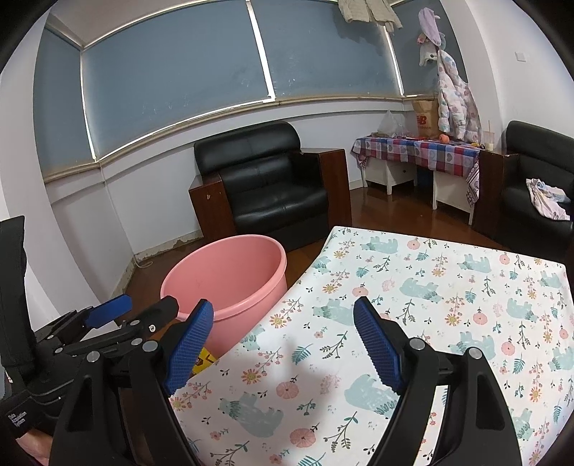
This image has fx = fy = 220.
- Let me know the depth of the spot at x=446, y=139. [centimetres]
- Looks like 115 cm.
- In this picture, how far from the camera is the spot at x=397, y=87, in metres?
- It's roughly 1.84 m from the lens.
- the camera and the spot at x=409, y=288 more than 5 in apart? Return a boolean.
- true
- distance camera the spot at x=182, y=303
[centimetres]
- The camera is 37 cm from the spot at x=182, y=303.
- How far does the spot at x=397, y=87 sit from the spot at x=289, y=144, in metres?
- approx 1.66 m
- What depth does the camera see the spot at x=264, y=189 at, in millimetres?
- Approximately 1446 mm.
